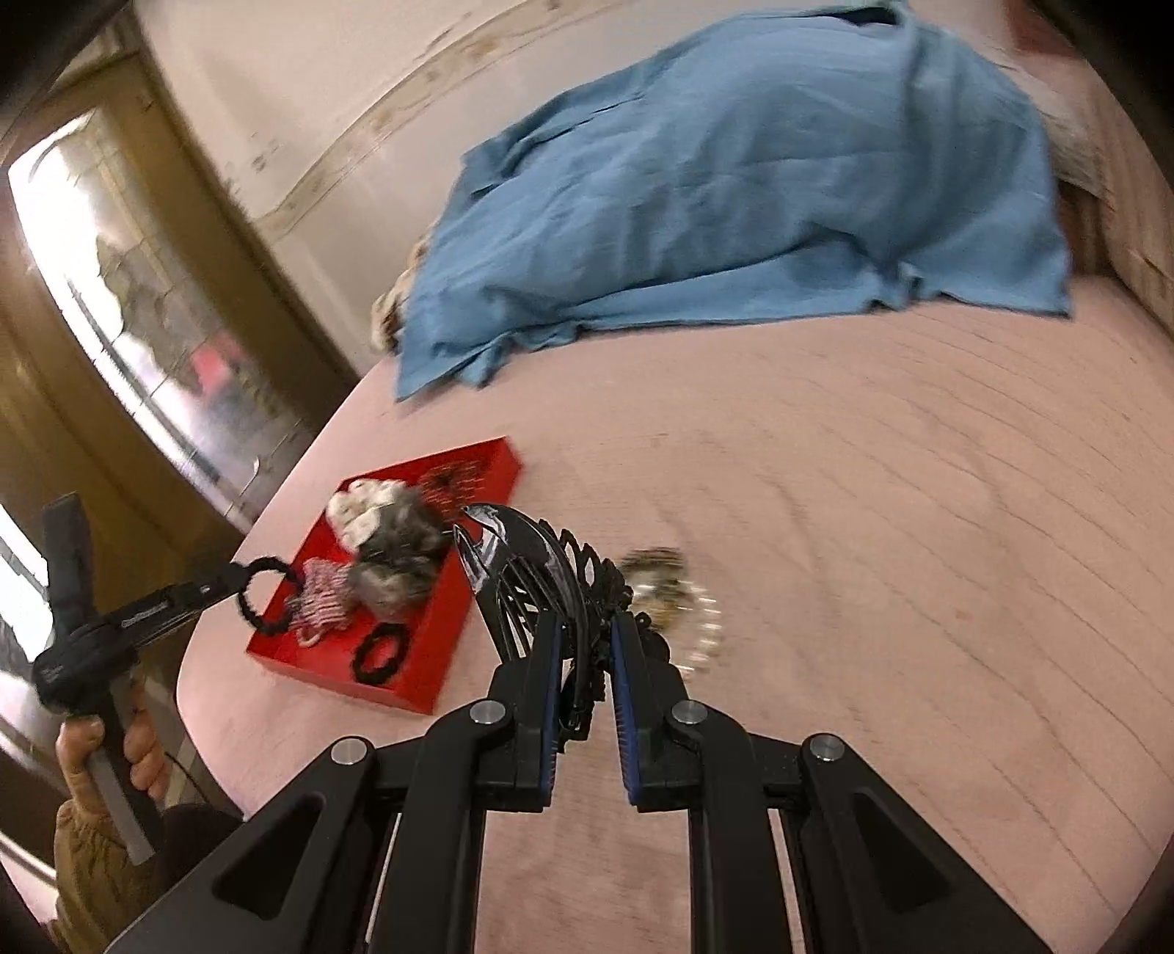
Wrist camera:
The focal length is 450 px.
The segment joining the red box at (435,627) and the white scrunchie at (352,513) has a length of 8.2 in.
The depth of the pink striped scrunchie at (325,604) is 13.0 in.
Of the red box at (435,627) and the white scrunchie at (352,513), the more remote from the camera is the white scrunchie.
